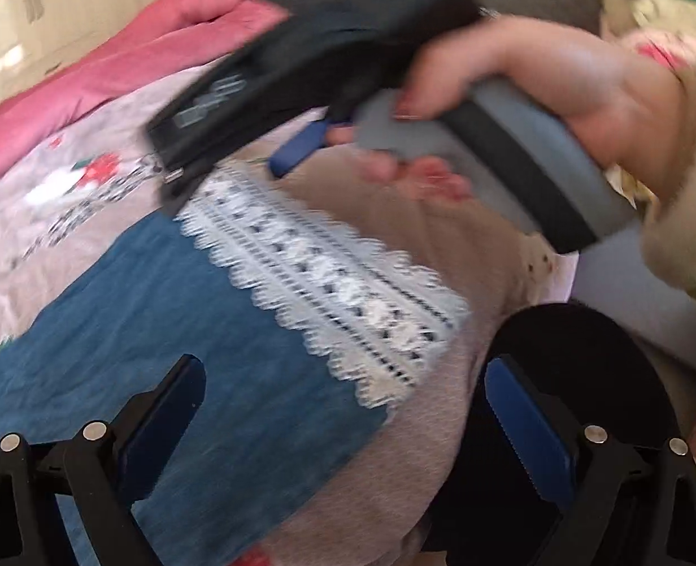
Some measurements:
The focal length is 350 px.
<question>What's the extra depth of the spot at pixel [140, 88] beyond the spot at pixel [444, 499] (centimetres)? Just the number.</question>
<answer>35.9</answer>
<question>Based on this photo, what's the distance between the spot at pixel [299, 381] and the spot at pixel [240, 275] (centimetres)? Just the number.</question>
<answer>6.8</answer>
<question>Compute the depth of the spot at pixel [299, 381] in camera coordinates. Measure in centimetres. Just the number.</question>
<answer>15.3</answer>
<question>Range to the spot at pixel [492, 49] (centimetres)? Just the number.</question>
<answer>9.2</answer>
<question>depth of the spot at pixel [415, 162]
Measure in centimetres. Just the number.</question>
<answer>13.5</answer>
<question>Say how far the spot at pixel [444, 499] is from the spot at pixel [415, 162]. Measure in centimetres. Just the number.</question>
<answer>16.5</answer>
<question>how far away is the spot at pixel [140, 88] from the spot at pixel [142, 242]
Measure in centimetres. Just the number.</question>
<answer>53.6</answer>
